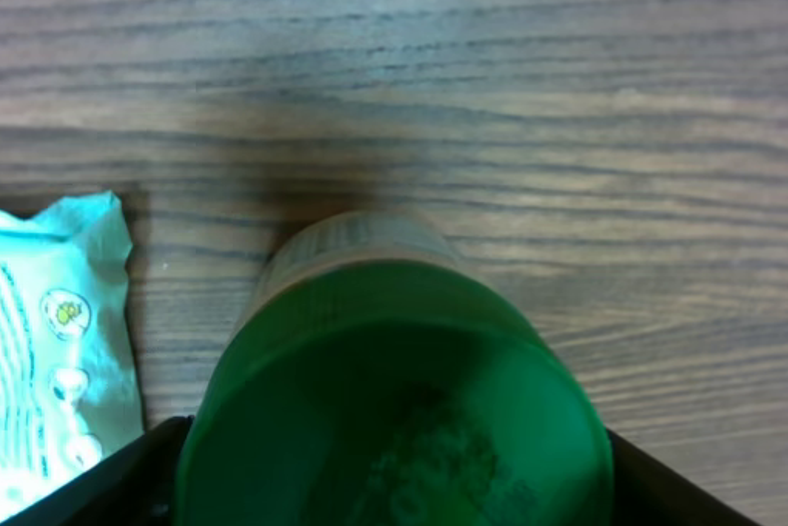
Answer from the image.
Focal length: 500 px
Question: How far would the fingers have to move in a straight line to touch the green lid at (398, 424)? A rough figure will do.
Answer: About 3 centimetres straight-line.

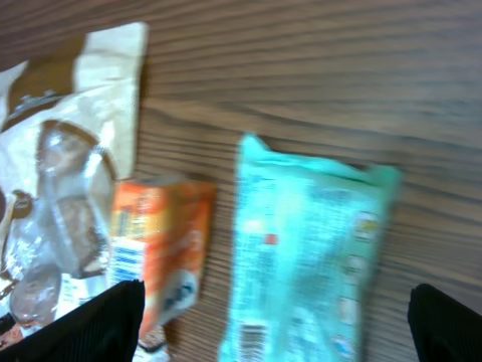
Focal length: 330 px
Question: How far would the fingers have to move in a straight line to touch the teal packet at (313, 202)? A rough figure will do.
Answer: About 6 centimetres straight-line.

